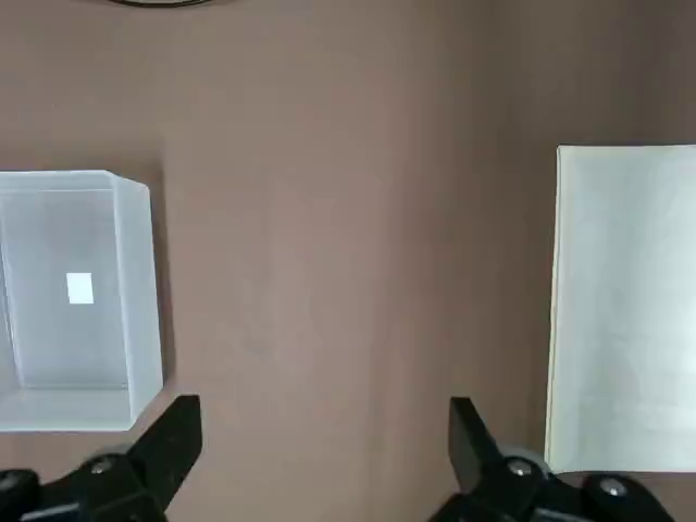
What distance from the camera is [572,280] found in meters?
0.59

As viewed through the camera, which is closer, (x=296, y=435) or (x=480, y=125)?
(x=480, y=125)

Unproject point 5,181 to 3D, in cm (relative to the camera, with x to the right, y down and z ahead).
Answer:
(-45.1, -11.3, 54.8)

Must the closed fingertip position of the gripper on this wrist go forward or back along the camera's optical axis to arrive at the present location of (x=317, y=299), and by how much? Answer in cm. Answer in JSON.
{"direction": "forward", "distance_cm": 45.2}

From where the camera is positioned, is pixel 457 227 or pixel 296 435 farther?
pixel 296 435

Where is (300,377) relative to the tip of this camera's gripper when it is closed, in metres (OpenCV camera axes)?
(-0.064, 0.113, 0.467)

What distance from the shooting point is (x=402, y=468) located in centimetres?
63.6

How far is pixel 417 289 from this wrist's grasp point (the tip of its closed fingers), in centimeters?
45.9

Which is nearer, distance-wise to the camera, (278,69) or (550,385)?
(278,69)

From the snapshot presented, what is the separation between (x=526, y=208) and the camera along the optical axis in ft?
1.92

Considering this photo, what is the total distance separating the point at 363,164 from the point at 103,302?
0.43m

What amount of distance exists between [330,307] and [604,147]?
1.431 feet

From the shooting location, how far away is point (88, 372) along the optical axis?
2.066 feet

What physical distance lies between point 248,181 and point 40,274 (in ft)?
1.11

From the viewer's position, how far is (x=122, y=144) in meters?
0.59

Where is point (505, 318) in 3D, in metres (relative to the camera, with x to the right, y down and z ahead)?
(0.223, 0.073, 0.604)

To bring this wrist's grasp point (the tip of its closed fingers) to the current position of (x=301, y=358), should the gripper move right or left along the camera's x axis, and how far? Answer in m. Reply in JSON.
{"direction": "left", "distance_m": 0.062}

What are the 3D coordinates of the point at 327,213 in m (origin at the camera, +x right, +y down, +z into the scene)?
(-0.031, -0.075, 0.592)

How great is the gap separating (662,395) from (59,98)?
957 mm

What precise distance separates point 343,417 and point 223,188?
14.78 inches

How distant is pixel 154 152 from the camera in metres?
0.59

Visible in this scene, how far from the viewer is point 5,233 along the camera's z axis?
60.6cm

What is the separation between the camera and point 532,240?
1.934ft

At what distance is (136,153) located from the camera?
1.935ft

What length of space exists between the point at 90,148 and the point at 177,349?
12.29 inches
